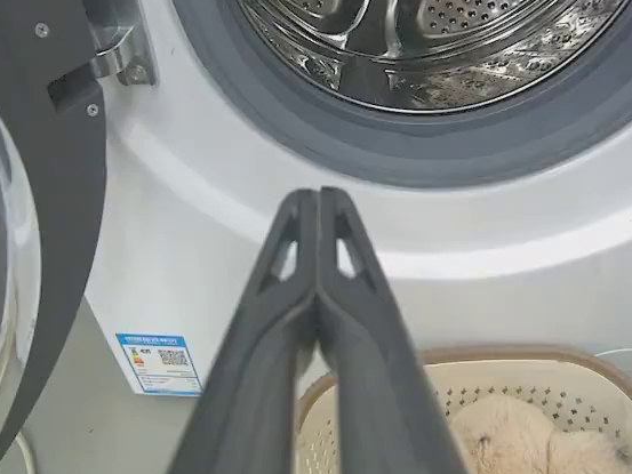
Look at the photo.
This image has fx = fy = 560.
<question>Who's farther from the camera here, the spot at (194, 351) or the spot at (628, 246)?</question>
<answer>spot at (194, 351)</answer>
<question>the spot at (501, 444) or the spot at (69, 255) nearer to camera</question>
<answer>spot at (69, 255)</answer>
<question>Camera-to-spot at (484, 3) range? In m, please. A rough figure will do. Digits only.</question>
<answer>0.40</answer>
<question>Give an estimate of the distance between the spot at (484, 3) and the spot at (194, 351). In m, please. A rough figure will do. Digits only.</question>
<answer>0.41</answer>
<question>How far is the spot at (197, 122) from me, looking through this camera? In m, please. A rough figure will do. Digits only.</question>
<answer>0.40</answer>
